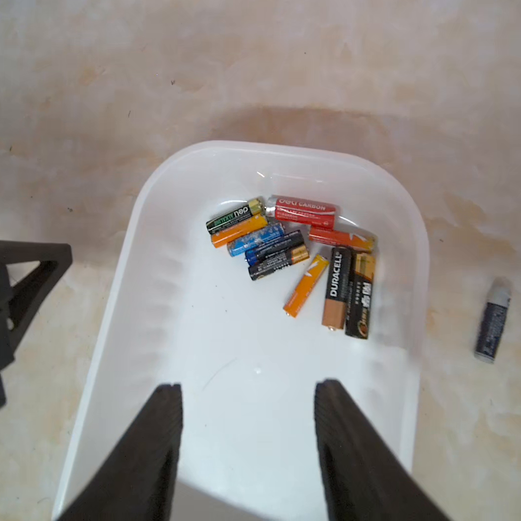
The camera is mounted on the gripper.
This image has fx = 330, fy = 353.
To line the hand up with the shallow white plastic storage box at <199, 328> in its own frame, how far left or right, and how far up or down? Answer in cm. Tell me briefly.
Move 3.4 cm left and 8.6 cm down.
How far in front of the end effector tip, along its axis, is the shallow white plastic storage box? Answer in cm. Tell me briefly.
Approx. 12.1 cm.
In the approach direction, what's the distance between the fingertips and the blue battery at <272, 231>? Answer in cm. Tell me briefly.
14.7 cm.
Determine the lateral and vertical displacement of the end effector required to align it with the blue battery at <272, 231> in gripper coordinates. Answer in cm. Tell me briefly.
Move the gripper 1.9 cm right and 2.5 cm down.
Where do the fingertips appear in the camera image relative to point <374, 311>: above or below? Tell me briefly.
In the camera image, the fingertips are below point <374, 311>.
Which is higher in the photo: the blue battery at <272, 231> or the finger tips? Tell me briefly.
The blue battery at <272, 231> is higher in the photo.
